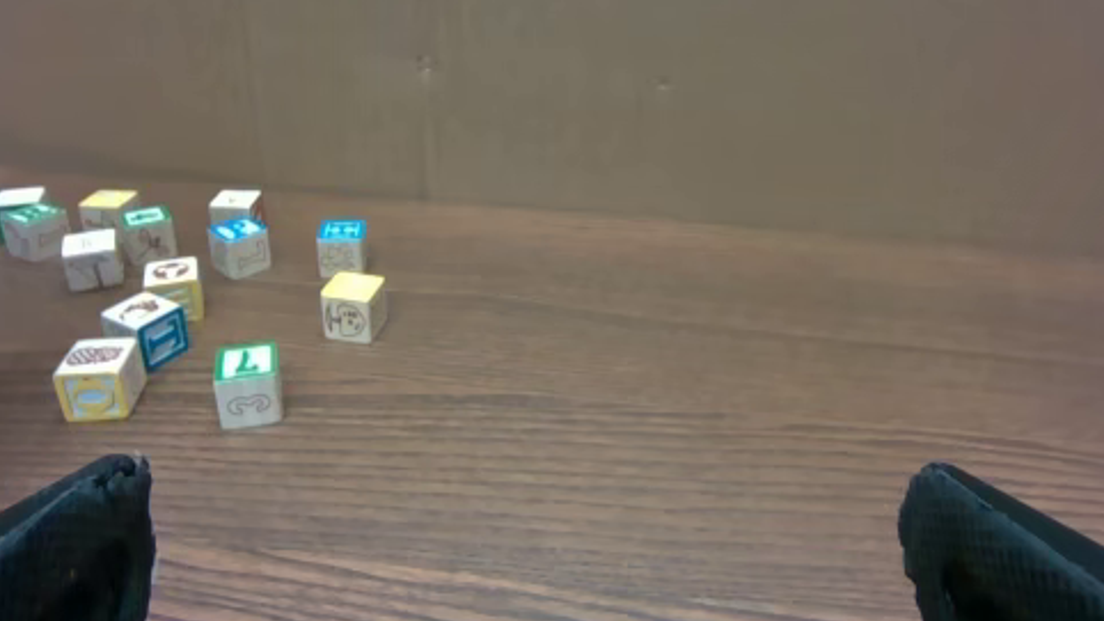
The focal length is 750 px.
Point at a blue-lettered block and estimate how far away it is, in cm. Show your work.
Position in the image: (145, 319)
Edges: (133, 299), (165, 363)
Span in the image = sqrt((165 - 133)**2 + (363 - 299)**2) = 72 px
Real span ~ 4.0 cm
Depth = focal length * real span / span in the image = 750 * 4.0 / 72 = 41.7 cm
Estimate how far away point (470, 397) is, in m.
0.407
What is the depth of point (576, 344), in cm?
45.7
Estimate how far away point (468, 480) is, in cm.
35.2
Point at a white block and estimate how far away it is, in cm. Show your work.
Position in the image: (246, 370)
Edges: (242, 344), (252, 424)
Span in the image = sqrt((252 - 242)**2 + (424 - 344)**2) = 81 px
Real span ~ 4.1 cm
Depth = focal length * real span / span in the image = 750 * 4.1 / 81 = 38.0 cm
